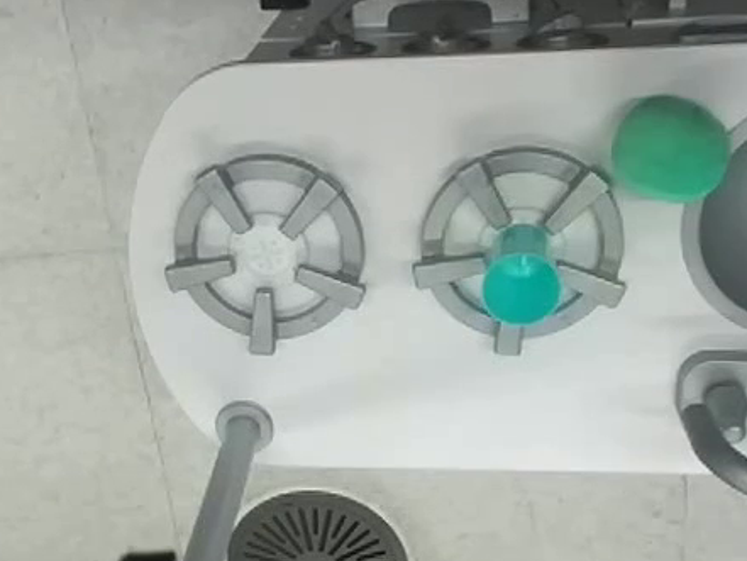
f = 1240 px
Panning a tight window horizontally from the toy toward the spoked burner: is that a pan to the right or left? left
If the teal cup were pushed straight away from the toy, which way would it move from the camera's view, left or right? left
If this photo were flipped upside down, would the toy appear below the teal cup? yes
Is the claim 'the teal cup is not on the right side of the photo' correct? no
